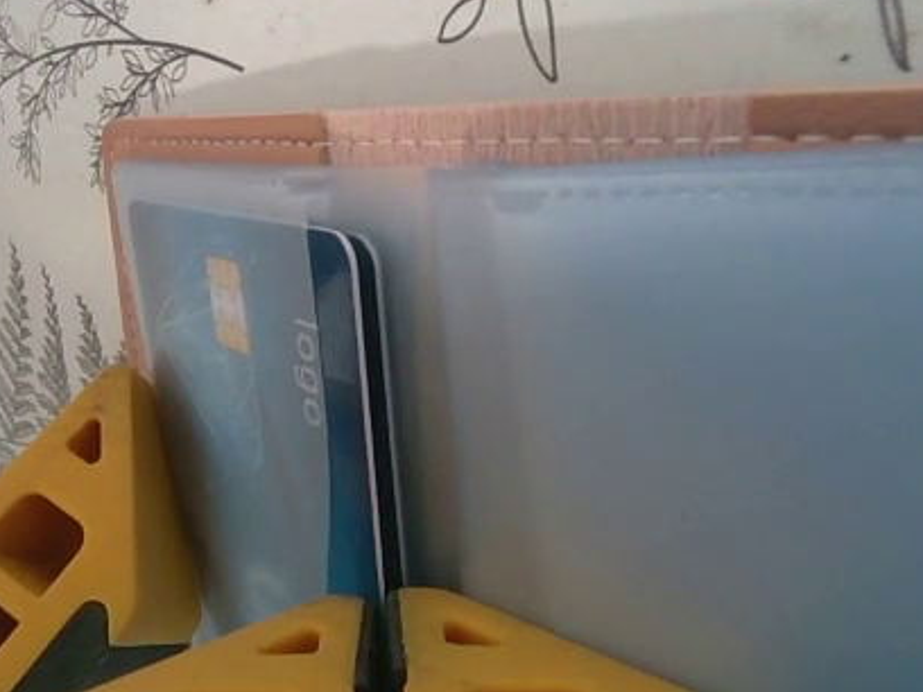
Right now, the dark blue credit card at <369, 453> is 0.8 inches from the gripper tips.
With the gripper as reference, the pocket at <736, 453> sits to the right.
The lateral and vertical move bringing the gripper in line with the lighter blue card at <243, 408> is 0.7 inches left and 0.5 inches up.
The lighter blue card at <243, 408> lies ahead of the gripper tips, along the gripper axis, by 0.9 inches.
